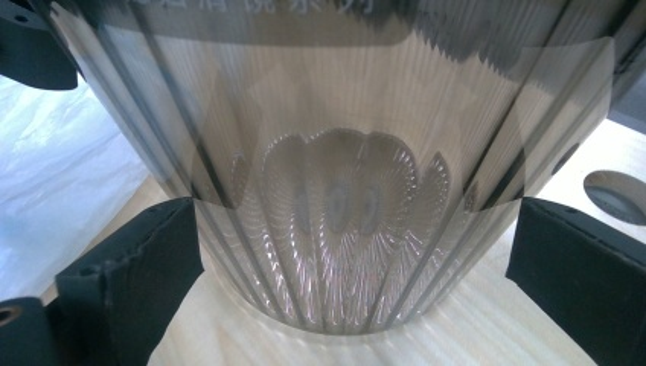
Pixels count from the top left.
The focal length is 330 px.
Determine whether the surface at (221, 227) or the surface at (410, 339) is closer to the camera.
The surface at (221, 227).
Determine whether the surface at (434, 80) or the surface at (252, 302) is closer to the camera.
The surface at (434, 80).
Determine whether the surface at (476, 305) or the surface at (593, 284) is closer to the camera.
The surface at (593, 284).
